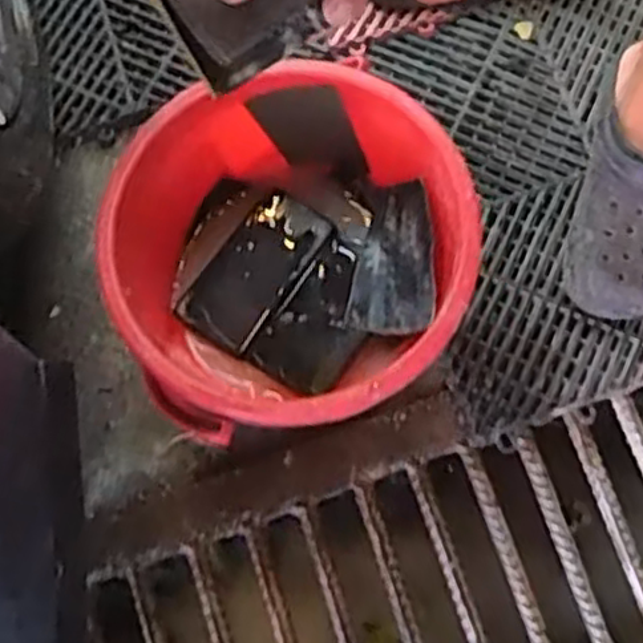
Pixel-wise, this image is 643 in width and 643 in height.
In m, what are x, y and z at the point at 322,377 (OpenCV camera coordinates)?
(0.001, 0.042, 0.654)

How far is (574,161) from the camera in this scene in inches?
31.14

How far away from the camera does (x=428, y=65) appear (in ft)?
2.725

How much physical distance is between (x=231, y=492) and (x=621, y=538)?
0.332 meters

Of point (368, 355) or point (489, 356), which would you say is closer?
point (368, 355)

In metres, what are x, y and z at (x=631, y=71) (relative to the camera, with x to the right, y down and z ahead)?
(0.273, -0.221, 0.726)

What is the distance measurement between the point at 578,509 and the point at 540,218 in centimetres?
29.1

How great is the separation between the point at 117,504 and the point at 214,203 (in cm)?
27.8

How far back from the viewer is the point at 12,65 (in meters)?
0.723

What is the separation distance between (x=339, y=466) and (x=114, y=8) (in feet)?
1.659

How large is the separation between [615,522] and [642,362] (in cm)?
14.0

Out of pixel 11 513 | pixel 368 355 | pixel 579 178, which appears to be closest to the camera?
pixel 11 513

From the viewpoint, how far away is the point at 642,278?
71.1 centimetres

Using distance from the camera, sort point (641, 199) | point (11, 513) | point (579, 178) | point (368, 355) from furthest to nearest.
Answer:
point (579, 178) → point (641, 199) → point (368, 355) → point (11, 513)

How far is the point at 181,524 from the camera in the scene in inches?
29.61

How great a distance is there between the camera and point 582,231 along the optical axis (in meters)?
0.732

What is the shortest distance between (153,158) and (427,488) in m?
0.360

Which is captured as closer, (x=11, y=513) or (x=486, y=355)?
(x=11, y=513)

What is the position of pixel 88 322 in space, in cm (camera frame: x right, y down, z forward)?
(-21.2, 0.0, 80.9)

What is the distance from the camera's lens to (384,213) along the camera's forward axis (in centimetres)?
66.7

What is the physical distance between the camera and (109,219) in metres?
0.573

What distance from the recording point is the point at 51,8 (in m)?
0.883

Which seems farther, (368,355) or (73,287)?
(73,287)
